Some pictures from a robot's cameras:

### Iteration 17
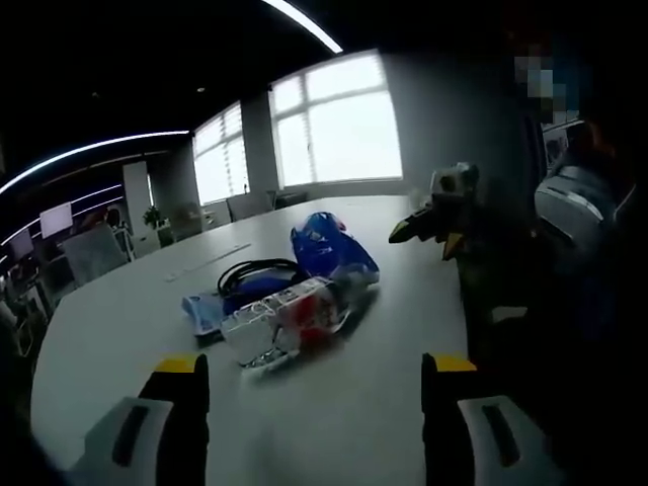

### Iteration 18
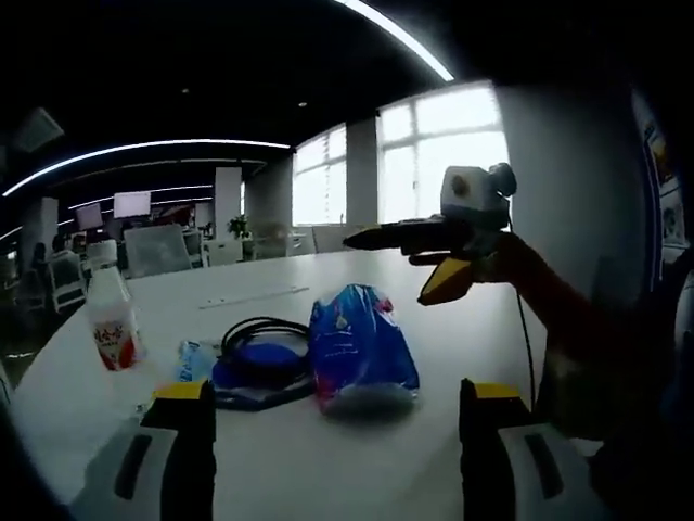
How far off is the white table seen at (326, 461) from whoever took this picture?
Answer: 0.4 feet
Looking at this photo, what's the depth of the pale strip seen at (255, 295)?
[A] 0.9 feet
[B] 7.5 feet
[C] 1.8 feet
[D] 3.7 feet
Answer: C
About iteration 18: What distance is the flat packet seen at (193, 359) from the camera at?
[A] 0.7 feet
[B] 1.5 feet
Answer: A
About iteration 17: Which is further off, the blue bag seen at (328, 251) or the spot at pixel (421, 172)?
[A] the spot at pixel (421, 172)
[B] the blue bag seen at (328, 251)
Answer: A
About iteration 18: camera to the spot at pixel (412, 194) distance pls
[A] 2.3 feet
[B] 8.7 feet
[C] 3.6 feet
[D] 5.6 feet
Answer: B
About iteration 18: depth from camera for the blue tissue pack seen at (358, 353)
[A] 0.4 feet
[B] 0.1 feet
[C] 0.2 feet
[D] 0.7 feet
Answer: D
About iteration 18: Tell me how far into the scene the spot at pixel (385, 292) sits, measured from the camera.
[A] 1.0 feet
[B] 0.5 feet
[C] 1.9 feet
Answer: C
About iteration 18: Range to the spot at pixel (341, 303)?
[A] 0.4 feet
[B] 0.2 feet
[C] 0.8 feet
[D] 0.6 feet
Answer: C
